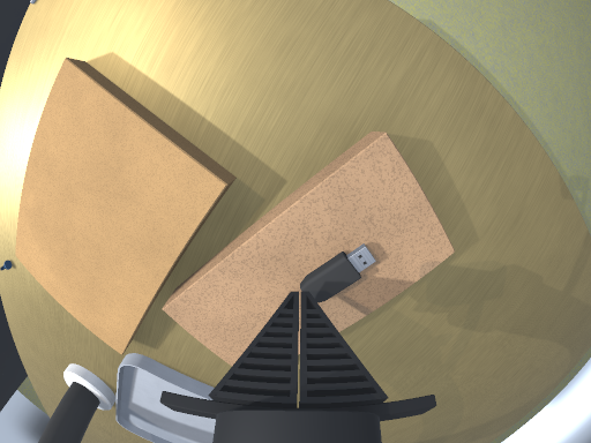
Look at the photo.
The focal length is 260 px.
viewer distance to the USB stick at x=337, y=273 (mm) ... 143
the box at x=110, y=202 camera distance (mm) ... 143
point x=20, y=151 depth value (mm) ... 149
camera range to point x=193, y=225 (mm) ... 149
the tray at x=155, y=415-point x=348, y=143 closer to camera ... point x=348, y=143
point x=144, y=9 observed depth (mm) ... 121
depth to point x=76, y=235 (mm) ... 152
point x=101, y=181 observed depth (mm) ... 139
